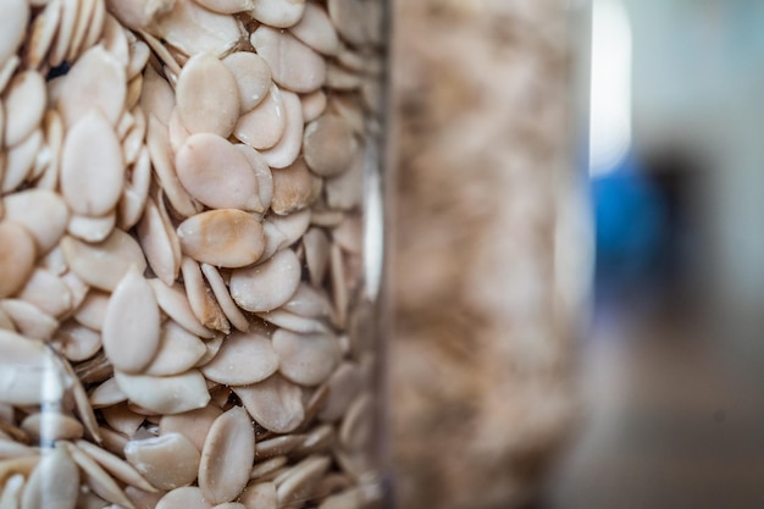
From this vantage point, how far off is the tan seed at (227, 457)?
(A) 131.7 centimeters (B) 66.2 centimeters (C) 33.3 centimeters (D) 16.7 centimeters
Answer: D
Looking at this photo, what's the depth of the dried seed husk at (132, 324)?
(A) 27.8 centimeters (B) 8.9 centimeters (C) 49.0 centimeters (D) 15.7 centimeters
Answer: D
Does the gap between the lens and the spot at (10, 12) exceed 30 centimeters?
(A) No (B) Yes
Answer: A
In three-dimensional space, how far apart are the dried seed husk at (132, 324) and the spot at (155, 333)?
Answer: 0.3 centimeters
If you measured straight from the spot at (278, 20) to the spot at (114, 144) with a ruler, what would you get?
(A) 3.2 centimeters (B) 5.5 centimeters
Answer: A
The spot at (155, 333) is how far from the camera?
(A) 33.0 centimeters (B) 15.9 centimeters (C) 68.6 centimeters
Answer: B
Report the depth value at the spot at (278, 20).
(A) 7.2 centimeters (B) 26.6 centimeters (C) 17.3 centimeters (D) 11.2 centimeters
Answer: C
What's the distance from my viewpoint to the spot at (114, 144)?
(A) 15.6 centimeters (B) 71.2 centimeters (C) 33.3 centimeters (D) 7.3 centimeters
Answer: A
